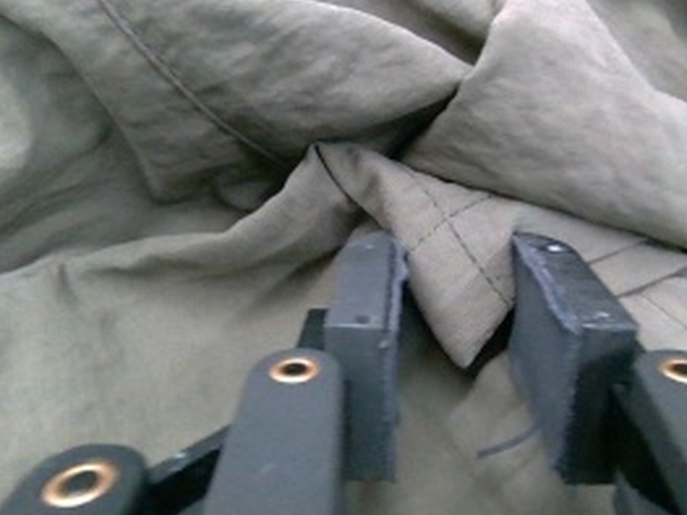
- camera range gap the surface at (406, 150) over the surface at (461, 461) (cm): 2.5
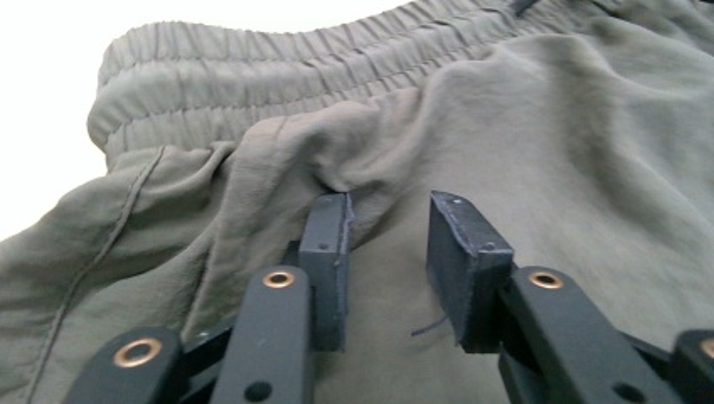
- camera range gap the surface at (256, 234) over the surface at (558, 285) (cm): 3.6
